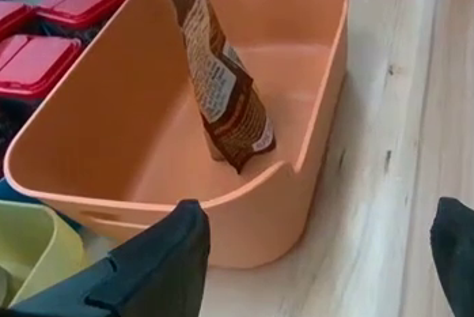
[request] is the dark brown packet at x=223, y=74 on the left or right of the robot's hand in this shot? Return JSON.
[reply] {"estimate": "left"}
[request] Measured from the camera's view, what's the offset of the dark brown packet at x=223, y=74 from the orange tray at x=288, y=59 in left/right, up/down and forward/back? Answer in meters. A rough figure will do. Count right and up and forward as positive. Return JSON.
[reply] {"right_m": -0.04, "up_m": -0.03, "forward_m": -0.10}
